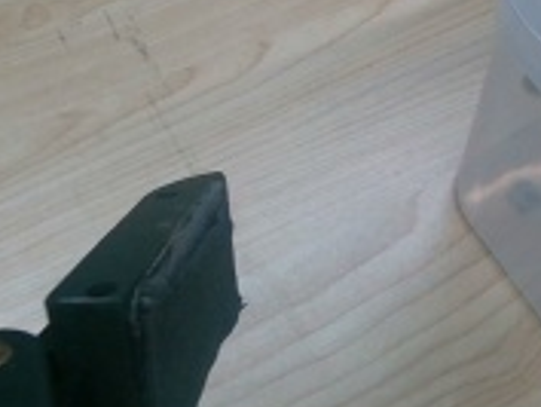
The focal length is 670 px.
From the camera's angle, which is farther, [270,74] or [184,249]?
[270,74]

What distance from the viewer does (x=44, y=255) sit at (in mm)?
247

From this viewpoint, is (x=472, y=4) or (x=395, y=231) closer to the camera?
(x=395, y=231)

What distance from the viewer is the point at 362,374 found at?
0.710ft

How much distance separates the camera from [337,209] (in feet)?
0.818

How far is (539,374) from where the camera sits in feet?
0.692

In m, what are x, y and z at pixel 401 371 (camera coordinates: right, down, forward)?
(0.044, 0.056, 0.216)

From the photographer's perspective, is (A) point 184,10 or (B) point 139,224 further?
(A) point 184,10

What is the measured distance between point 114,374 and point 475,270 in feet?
0.594

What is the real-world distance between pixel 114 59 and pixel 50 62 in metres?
0.025

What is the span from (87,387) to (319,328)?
0.507 feet

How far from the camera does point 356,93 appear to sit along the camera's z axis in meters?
0.277

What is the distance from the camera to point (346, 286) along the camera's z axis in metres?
0.233

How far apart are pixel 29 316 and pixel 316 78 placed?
5.54 inches

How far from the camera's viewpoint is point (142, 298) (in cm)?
7.7

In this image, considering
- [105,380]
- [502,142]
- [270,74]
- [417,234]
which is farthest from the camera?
[270,74]

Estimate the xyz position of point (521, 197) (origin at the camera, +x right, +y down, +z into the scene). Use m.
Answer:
(0.080, -0.002, 0.202)

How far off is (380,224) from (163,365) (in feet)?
0.569

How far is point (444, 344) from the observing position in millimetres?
219

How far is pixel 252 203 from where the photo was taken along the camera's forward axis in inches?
9.96

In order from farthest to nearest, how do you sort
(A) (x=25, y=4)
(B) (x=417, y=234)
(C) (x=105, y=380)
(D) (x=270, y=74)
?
(A) (x=25, y=4), (D) (x=270, y=74), (B) (x=417, y=234), (C) (x=105, y=380)

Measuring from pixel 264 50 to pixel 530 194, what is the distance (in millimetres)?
140

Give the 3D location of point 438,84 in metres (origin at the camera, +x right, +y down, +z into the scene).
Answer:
(0.072, -0.051, 0.277)
